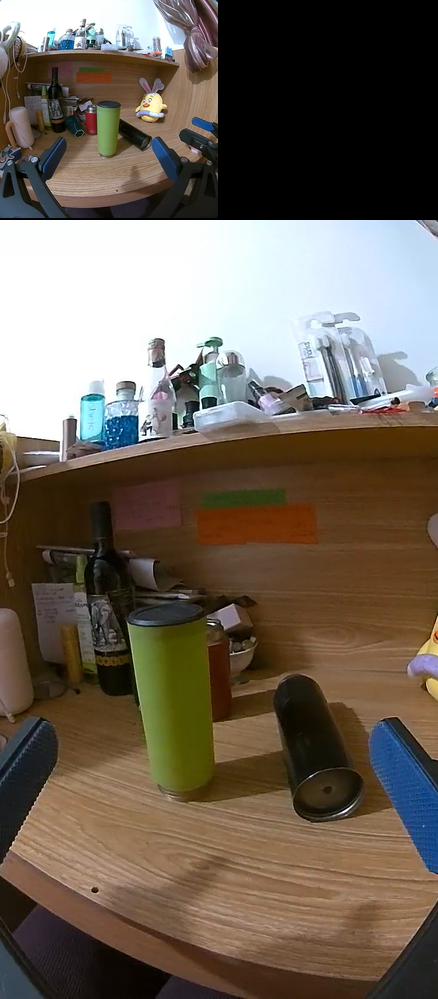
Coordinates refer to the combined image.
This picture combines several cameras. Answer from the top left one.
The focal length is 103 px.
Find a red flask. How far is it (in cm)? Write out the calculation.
Pixel: (91, 119)
Edge pixels: (90, 105), (91, 135)
Size in the image = √((91 − 90)² + (135 − 105)²) = 30 px
True size ≈ 13.5 cm
Depth = focal length × true size / size in the image = 103 × 13.5 / 30 = 46.4 cm
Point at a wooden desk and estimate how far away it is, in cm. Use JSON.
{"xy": [109, 171], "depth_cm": 26.5}
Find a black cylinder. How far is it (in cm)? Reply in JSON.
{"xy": [134, 134], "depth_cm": 37.5}
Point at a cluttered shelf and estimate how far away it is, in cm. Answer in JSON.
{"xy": [103, 53], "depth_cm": 35.1}
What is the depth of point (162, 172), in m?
0.246
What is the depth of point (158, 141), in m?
0.096
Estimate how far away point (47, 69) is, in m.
0.503
